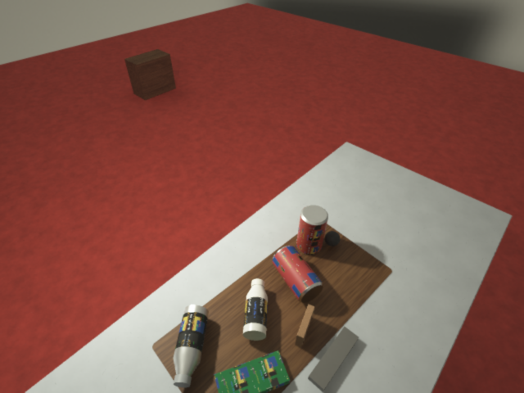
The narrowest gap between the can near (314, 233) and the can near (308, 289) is 26 mm.
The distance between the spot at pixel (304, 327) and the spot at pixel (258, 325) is 91 mm.
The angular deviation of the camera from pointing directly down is 47 deg.
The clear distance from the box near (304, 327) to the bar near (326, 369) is 43 mm.
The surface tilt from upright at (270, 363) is 90 deg.
